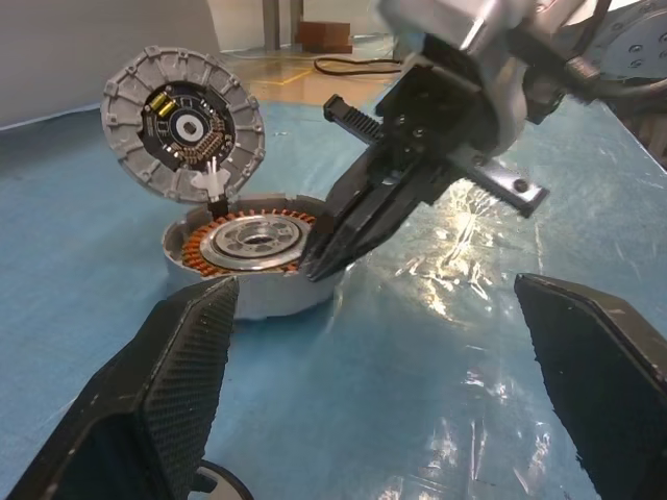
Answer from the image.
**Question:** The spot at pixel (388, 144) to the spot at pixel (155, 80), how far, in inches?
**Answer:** Approximately 5.0 in

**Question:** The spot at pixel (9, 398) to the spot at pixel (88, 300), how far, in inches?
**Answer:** Approximately 2.5 in

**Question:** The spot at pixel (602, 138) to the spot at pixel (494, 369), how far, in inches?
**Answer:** Approximately 16.8 in

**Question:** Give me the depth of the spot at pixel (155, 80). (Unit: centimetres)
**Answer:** Approximately 20.5 cm

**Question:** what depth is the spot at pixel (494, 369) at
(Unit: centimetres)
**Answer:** Approximately 18.4 cm

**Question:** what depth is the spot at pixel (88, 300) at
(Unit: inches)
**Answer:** Approximately 8.8 in

